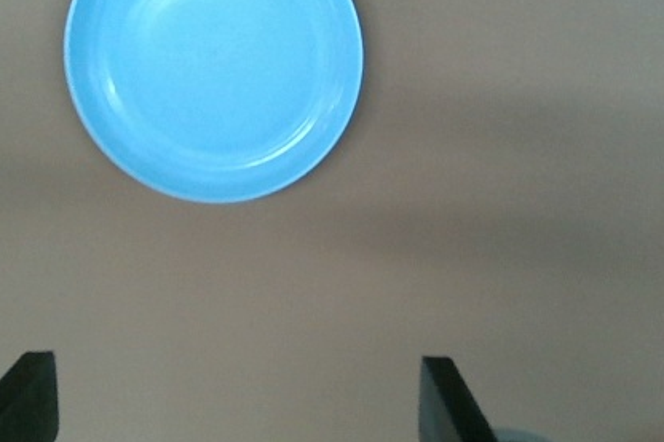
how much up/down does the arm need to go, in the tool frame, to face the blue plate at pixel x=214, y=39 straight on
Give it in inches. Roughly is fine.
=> up by 4 inches
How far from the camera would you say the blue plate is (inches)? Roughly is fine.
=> 17 inches
